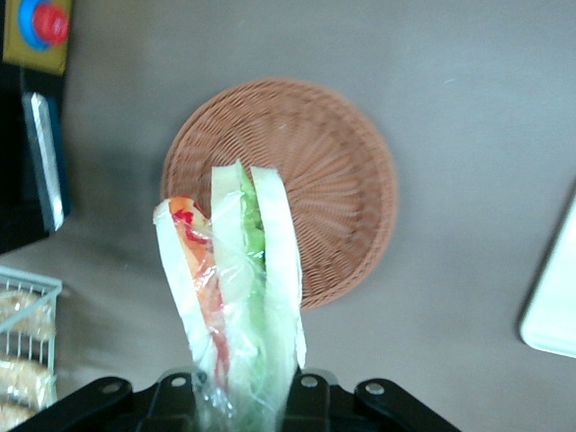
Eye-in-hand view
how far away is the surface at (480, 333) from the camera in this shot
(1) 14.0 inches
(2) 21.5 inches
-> 2
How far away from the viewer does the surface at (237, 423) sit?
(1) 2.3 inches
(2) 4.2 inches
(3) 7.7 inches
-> 2
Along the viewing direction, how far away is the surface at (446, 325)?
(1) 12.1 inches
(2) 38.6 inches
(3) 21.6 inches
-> 3
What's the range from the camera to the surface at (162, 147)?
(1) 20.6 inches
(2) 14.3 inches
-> 1
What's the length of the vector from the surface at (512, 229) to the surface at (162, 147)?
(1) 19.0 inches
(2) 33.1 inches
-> 1
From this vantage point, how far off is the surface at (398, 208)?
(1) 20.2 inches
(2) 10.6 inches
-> 1
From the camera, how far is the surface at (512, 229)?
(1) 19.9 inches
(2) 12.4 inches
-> 1
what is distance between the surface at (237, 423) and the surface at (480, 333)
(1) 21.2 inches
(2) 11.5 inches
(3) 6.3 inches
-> 1
